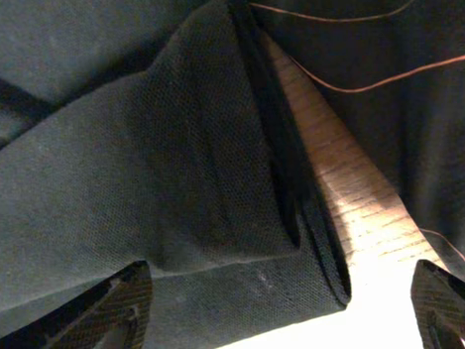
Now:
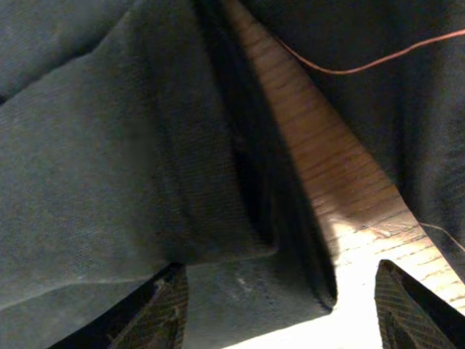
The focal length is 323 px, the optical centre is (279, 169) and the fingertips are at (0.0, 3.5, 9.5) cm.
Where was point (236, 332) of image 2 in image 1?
[255, 326]
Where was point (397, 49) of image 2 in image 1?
[401, 71]
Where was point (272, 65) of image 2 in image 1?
[288, 81]
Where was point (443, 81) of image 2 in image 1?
[443, 101]
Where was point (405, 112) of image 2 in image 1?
[407, 128]
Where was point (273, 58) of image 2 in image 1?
[288, 74]
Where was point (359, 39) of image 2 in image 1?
[367, 61]
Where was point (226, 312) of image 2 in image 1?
[247, 307]
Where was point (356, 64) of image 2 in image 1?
[363, 84]
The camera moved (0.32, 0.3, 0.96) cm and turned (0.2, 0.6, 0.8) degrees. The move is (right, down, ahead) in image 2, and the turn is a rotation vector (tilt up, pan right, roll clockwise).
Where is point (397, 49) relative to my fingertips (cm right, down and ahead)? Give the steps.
Same point in image 1: (401, 71)
Lens distortion: small
Without the rotation = (401, 71) rotated by (-0.2, -0.6, -0.8) degrees = (396, 71)
Parallax in y = 71 − 49 = 22 px
Pixels from centre = 71 − 169 = -98 px
Depth = (focal length × move down − pixels from centre × move ahead) ÷ parallax = (323 × 0.3 − (-98) × 0.96) ÷ 22 = (96.9 − (-94.08)) ÷ 22 = 190.98 ÷ 22 = 8.7 cm
Right of the camera = (x − centre x) × depth ÷ focal length = (397 − 279) × 8.7 ÷ 323 = 3.2 cm
Down from the camera = (y − centre y) × depth ÷ focal length = (49 − 169) × 8.7 ÷ 323 = -3.2 cm
From the fingertips = (right, down, depth) − fingertips = (3.2, -3.2, 8.7) − (0.0, 3.5, 9.5) = (3.2, -6.7, -0.8) cm
If I closed now, would that point be between the fingertips? no
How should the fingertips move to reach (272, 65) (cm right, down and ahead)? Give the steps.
Same point in image 1: (288, 81)
Lens distortion: small
Without the rotation = (288, 81) rotated by (-0.2, -0.6, -0.8) degrees = (283, 82)
Parallax in y = 82 − 65 = 17 px
Pixels from centre = 82 − 169 = -87 px
Depth = (focal length × move down − pixels from centre × move ahead) ÷ parallax = (323 × 0.3 − (-87) × 0.96) ÷ 17 = (96.9 − (-83.52)) ÷ 17 = 180.42 ÷ 17 = 10.6 cm
Right of the camera = (x − centre x) × depth ÷ focal length = (272 − 279) × 10.6 ÷ 323 = -0.2 cm
Down from the camera = (y − centre y) × depth ÷ focal length = (65 − 169) × 10.6 ÷ 323 = -3.4 cm
From the fingertips = (right, down, depth) − fingertips = (-0.2, -3.4, 10.6) − (0.0, 3.5, 9.5) = (-0.2, -6.9, 1.1) cm
If I closed now, would that point be between the fingertips? no
